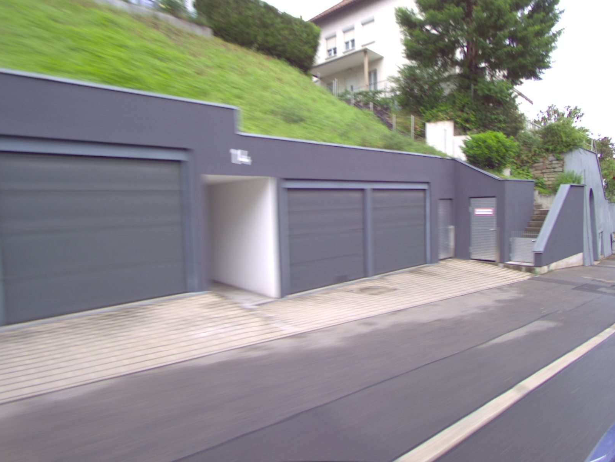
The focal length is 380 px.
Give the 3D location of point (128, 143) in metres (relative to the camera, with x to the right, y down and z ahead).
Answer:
(-2.82, -1.32, 6.15)

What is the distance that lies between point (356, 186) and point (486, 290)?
3.80 meters

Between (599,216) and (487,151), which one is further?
(599,216)

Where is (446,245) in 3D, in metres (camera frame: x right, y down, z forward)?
(4.55, 0.47, 12.33)

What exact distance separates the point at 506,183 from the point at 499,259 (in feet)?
7.43

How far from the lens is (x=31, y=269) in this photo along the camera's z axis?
5.49 m

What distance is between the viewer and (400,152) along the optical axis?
34.3 feet

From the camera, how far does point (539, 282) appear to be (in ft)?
29.8

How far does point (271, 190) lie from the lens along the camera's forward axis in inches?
314

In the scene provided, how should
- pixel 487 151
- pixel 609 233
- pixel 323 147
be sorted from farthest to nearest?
1. pixel 609 233
2. pixel 487 151
3. pixel 323 147

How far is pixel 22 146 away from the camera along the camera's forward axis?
5324 millimetres

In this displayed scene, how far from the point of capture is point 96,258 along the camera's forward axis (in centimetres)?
598

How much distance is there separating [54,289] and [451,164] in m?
10.9

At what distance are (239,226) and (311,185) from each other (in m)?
1.99

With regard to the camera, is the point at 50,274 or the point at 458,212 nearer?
the point at 50,274

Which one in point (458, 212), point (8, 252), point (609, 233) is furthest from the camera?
point (609, 233)

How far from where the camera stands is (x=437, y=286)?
27.4 feet

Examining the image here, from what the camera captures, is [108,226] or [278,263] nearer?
[108,226]

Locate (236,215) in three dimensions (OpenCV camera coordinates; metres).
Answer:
(-1.68, -0.36, 9.16)

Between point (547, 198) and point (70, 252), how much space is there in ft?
46.0

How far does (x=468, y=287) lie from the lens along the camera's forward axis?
817 centimetres

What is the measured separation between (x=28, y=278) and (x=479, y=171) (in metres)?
11.5

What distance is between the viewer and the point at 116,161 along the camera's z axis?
6097mm
